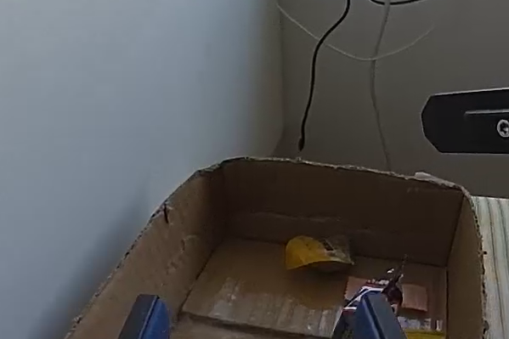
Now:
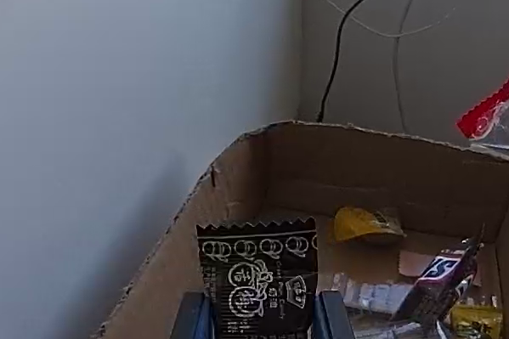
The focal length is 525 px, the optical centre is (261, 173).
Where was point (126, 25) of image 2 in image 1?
[73, 81]
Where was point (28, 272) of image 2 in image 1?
out of view
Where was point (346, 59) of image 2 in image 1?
[325, 84]
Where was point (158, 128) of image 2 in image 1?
[115, 170]
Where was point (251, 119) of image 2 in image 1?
[221, 150]
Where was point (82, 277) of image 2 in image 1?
[41, 308]
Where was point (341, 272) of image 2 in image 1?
[291, 298]
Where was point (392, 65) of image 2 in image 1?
[370, 88]
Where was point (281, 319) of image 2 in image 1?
moved
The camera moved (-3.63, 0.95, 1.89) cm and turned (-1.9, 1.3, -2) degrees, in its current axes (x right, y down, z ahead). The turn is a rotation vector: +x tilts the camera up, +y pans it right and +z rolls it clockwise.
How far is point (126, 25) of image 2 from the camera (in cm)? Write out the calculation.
Same point in image 1: (73, 81)
Lens distortion: too large to triangulate
Depth ≈ 22.3 cm
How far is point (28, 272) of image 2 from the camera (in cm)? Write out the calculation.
Same point in image 1: out of view, so can't triangulate
Depth ≈ 17.2 cm
